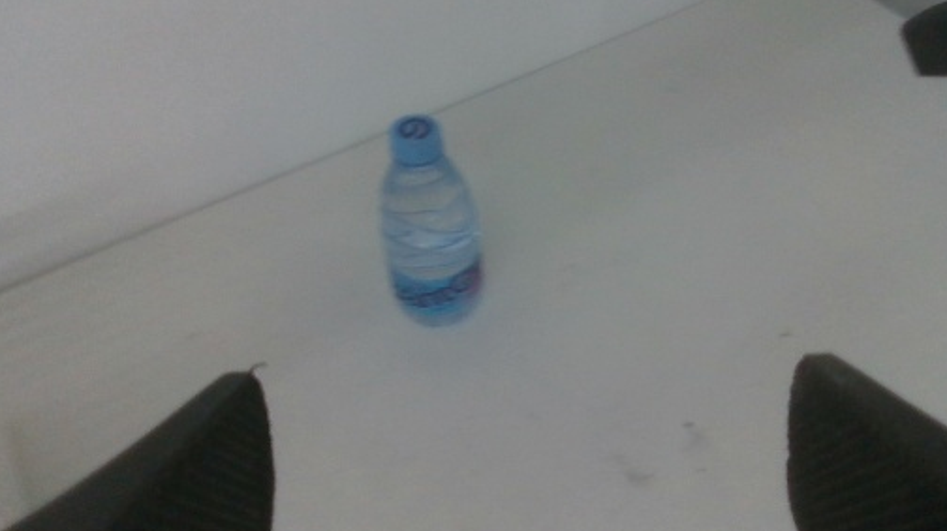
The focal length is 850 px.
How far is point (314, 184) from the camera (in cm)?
69.3
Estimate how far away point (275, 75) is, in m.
0.64
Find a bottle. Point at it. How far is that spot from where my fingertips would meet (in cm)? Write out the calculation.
Where the fingertips would meet: at (539, 415), depth ≈ 11.9 cm
Bottle: at (431, 216), depth ≈ 50.9 cm
Ahead = object depth - fingertip depth = 50.9 - 11.9 = 39.0 cm
Right of the fingertips ≈ -5.3 cm
Down from the fingertips ≈ -2.5 cm
Distance = sqrt(ahead^2 + right^2 + down^2) = sqrt(39.0^2 + (-5.3)^2 + (-2.5)^2) = 39.4 cm
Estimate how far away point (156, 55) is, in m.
0.58
